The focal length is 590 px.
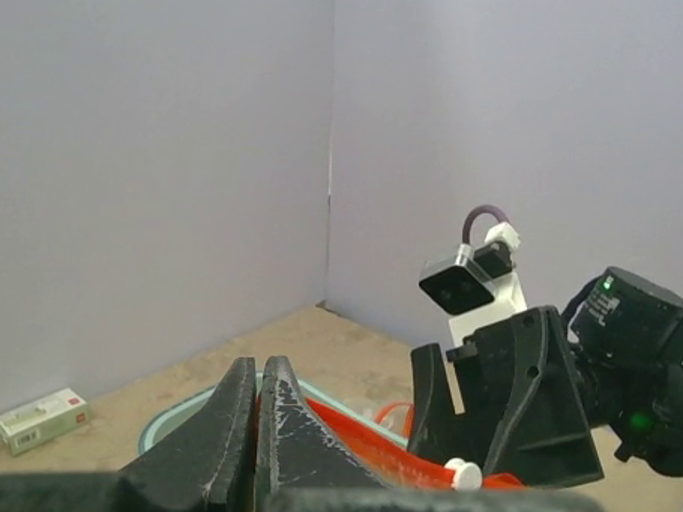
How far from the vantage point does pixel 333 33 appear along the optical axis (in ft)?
3.52

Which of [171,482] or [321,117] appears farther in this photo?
[321,117]

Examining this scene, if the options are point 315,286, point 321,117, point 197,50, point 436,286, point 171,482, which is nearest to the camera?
point 171,482

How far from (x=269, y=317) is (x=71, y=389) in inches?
15.76

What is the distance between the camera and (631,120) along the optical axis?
78.0 centimetres

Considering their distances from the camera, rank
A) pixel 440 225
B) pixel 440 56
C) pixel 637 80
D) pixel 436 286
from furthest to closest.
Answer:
1. pixel 440 225
2. pixel 440 56
3. pixel 637 80
4. pixel 436 286

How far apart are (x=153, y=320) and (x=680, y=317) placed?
0.74m

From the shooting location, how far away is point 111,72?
2.514 ft

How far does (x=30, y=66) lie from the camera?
0.69 meters

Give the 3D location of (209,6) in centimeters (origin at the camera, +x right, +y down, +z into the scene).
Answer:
(-19.6, -36.9, 85.7)

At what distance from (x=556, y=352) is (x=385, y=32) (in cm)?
78.6

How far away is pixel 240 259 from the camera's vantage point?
1030 millimetres

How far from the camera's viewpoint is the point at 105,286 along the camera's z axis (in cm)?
83.6

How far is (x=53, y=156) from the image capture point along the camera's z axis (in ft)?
2.41

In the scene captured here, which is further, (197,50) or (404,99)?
(404,99)

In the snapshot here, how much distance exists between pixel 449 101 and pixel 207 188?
410 millimetres

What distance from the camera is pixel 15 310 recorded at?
74.1 cm

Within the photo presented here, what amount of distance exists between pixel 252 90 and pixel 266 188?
17.1 centimetres

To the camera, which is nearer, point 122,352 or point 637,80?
point 637,80

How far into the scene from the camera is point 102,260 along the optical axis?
82.4cm

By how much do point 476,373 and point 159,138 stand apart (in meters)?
0.63

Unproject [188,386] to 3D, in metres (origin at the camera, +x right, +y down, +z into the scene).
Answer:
(-0.243, 0.207, 0.905)

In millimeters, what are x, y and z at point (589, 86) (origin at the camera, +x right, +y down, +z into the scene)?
(327, -225, 805)
